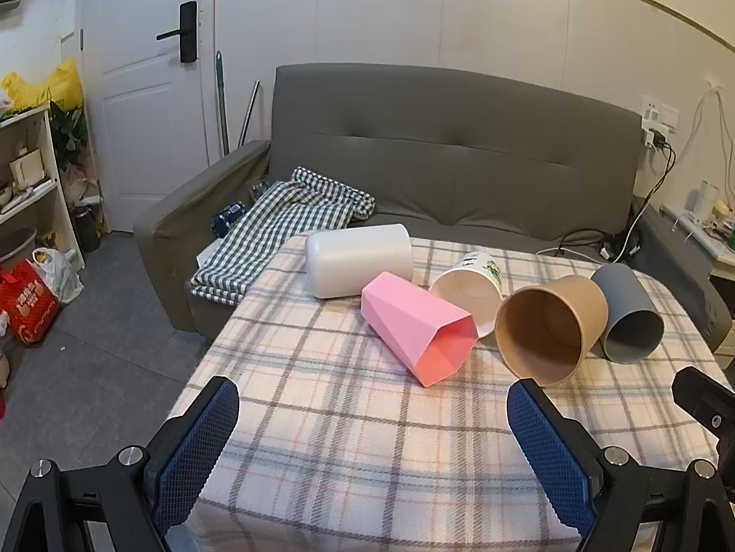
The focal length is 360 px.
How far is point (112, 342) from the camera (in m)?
0.965
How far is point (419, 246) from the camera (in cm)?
48.3
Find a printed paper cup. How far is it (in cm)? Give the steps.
Position in the image: (470, 280)
Endpoints: (452, 266), (498, 308)
Apparent size = sqrt((498 - 452)^2 + (308 - 266)^2) = 62 px
Real size ≈ 5.7 cm
Depth = focal length * real size / apparent size = 360 * 5.7 / 62 = 33.1 cm
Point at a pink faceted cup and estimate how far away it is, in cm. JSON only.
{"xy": [414, 326], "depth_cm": 26.9}
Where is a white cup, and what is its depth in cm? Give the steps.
Position in the image: (356, 267)
Endpoints: (305, 267), (412, 255)
Apparent size = sqrt((412 - 305)^2 + (267 - 255)^2) = 108 px
Real size ≈ 10.5 cm
Depth = focal length * real size / apparent size = 360 * 10.5 / 108 = 35.0 cm
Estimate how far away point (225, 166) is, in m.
0.940
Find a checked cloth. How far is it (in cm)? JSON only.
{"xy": [281, 228], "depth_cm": 84.0}
